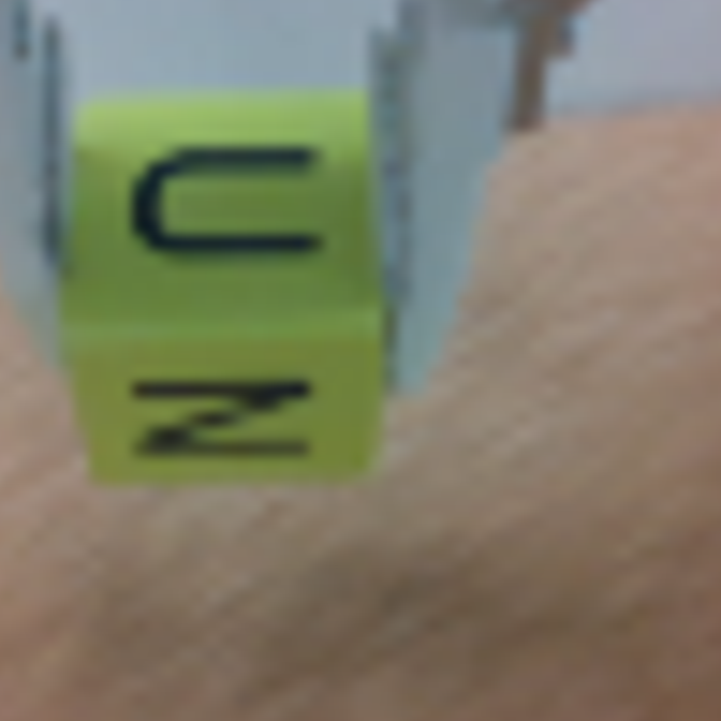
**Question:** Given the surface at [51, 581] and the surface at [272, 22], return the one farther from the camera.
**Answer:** the surface at [272, 22]

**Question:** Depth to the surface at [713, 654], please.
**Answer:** 0.259 m

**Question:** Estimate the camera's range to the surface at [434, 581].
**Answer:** 0.265 m

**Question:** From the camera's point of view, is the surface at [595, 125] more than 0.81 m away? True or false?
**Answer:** false

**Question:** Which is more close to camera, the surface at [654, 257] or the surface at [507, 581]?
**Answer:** the surface at [507, 581]

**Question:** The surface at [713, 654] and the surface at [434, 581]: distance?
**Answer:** 0.047 m

